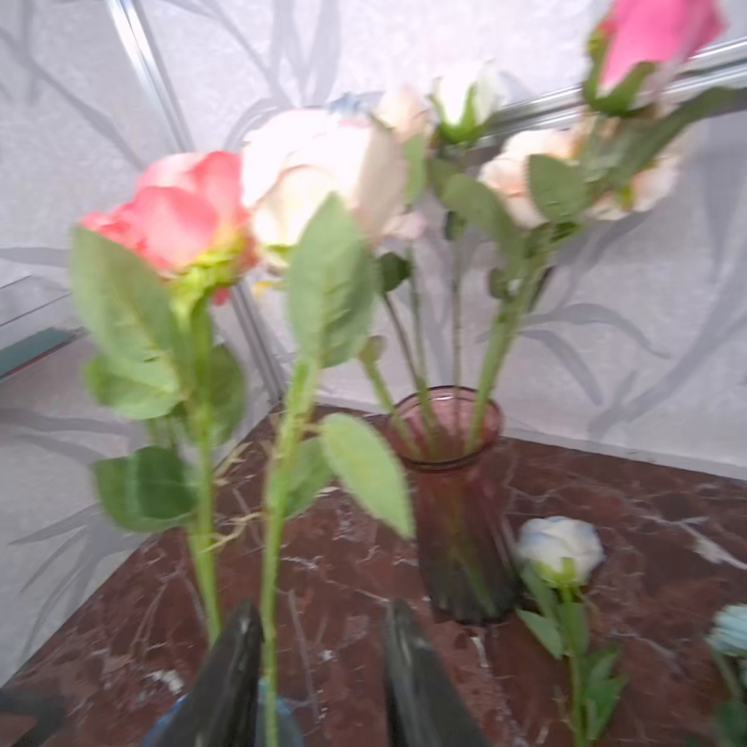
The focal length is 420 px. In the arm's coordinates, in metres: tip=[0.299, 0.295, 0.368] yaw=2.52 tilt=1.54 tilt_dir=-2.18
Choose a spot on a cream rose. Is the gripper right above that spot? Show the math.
Cream rose: at (317, 169)
Where the gripper would land: below the picture
Gap right in the picture ≈ 0.028 m
Gap up in the picture ≈ 0.119 m
Picture right, in the arm's axes = (cos(yaw), sin(yaw)) = (cos(2.52), sin(2.52)) = (-0.813, 0.582)
Picture up, in the arm's axes = (-sin(yaw), cos(yaw)) = (-0.582, -0.813)
Move = gap right × picture right + gap up × picture up = 0.028 × (-0.813, 0.582) + 0.119 × (-0.582, -0.813) = (-0.092, -0.080) m
Target = tip + move = (0.299, 0.295) + (-0.092, -0.080) = (0.207, 0.215) m
Length of the move = √((-0.092)² + (-0.080)²) = 0.122 m
Lined up (within 0.02 m)? 0.122 ≥ 0.02, so no
